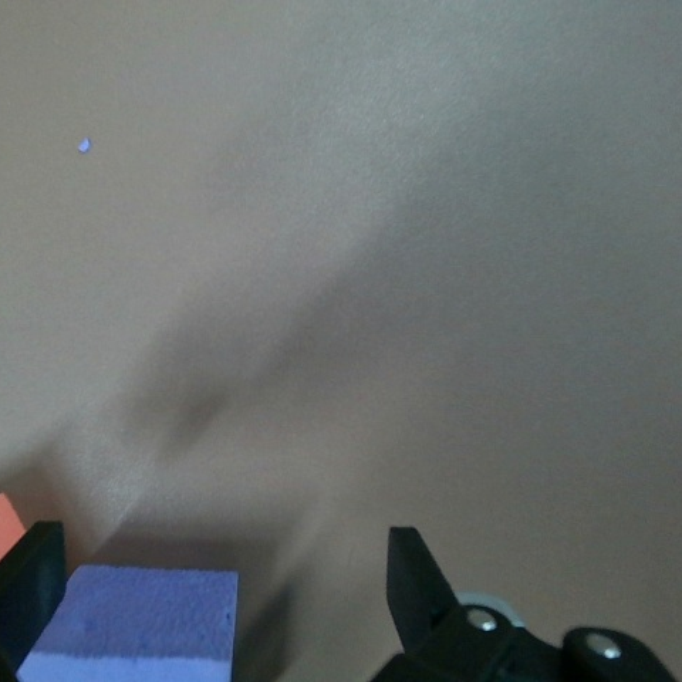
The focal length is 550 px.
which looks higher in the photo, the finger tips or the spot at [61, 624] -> The finger tips
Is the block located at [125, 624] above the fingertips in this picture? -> No
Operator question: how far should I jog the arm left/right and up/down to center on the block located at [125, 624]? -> Left 3.1 cm; down 2.3 cm
